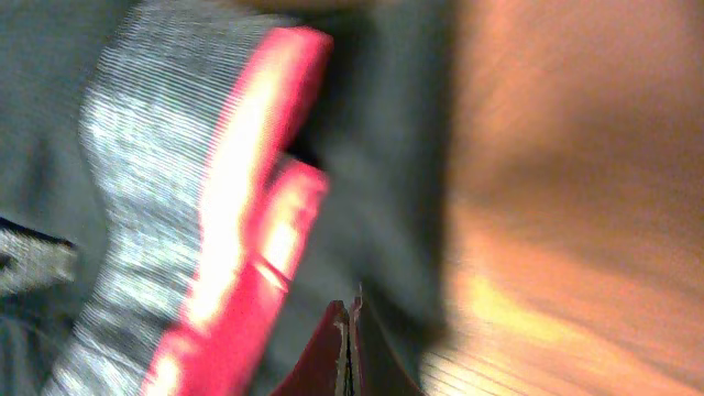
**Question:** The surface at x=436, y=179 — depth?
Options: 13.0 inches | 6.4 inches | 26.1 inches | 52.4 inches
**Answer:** 6.4 inches

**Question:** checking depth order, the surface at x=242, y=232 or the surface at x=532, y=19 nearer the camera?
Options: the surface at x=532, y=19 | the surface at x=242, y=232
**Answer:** the surface at x=532, y=19

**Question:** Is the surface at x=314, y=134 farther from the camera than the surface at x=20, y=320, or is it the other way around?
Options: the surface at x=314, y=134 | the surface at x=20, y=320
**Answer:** the surface at x=20, y=320

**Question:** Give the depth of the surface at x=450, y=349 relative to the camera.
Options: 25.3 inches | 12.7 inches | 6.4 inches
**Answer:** 6.4 inches

